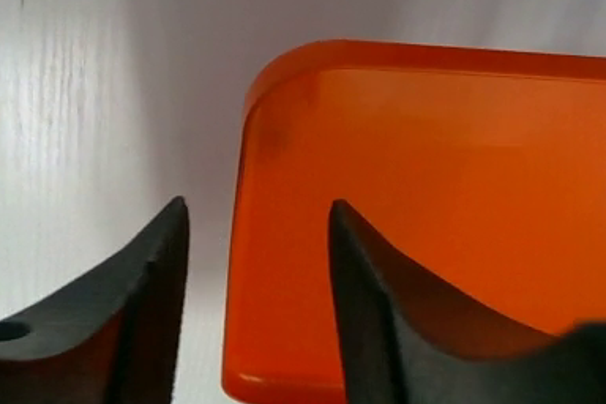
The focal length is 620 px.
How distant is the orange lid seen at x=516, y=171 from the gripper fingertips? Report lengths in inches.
3.0 in
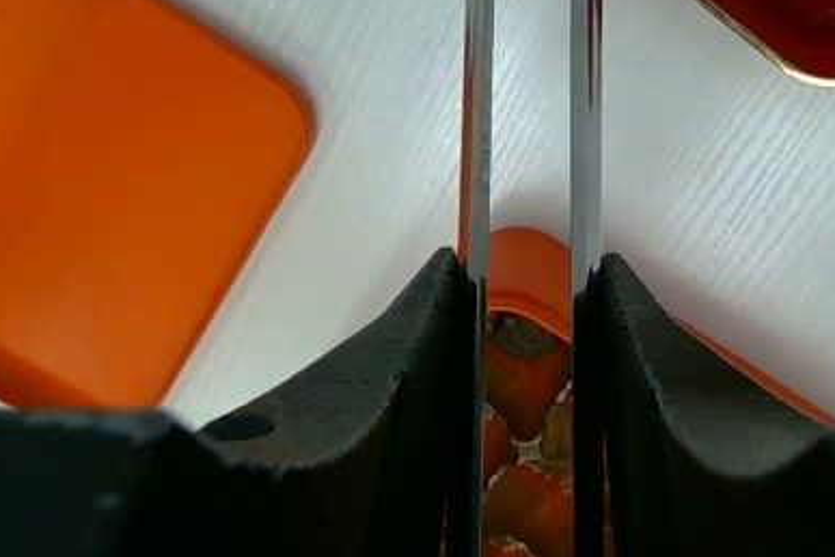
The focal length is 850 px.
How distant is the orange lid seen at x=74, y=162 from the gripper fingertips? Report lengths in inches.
9.6 in
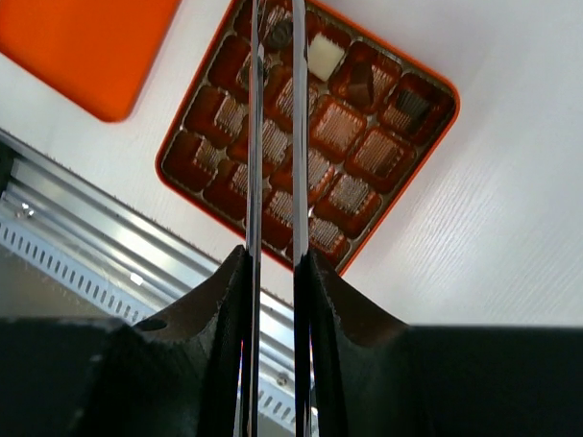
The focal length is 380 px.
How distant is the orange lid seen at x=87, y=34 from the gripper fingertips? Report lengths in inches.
13.5 in
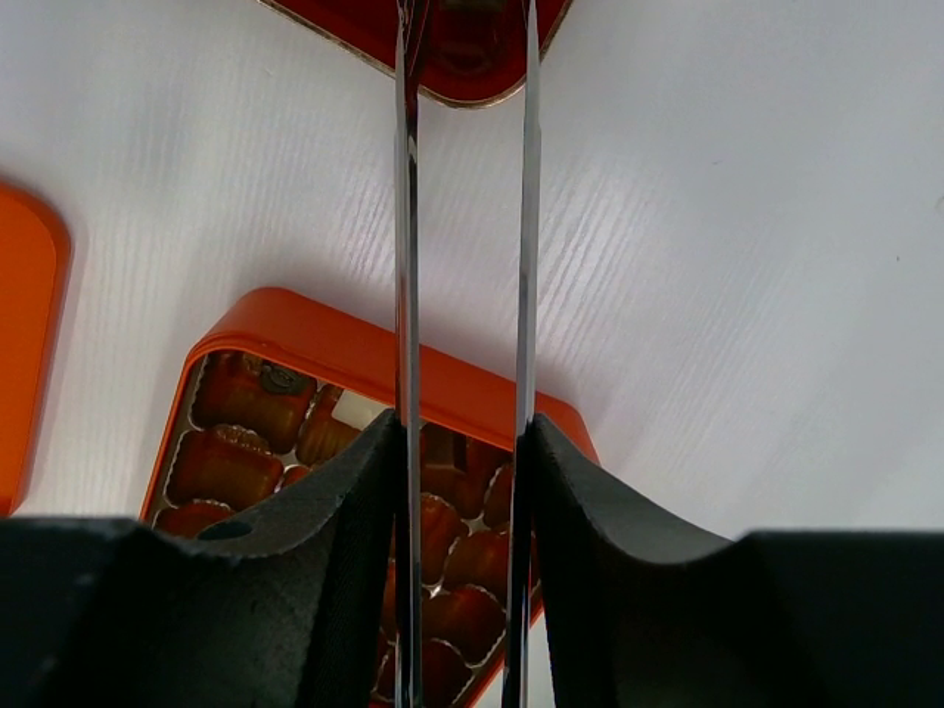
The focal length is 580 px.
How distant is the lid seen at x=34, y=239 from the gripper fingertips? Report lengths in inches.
8.4 in
